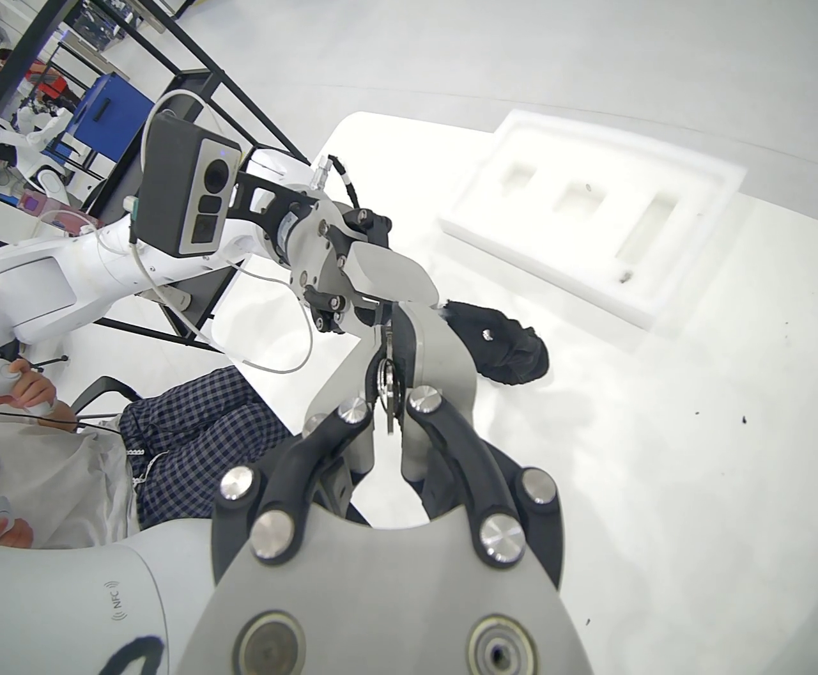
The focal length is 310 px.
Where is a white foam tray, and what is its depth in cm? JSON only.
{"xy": [609, 214], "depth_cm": 36.0}
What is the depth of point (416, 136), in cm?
56.5
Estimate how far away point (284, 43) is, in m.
2.248
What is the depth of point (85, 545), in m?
0.554
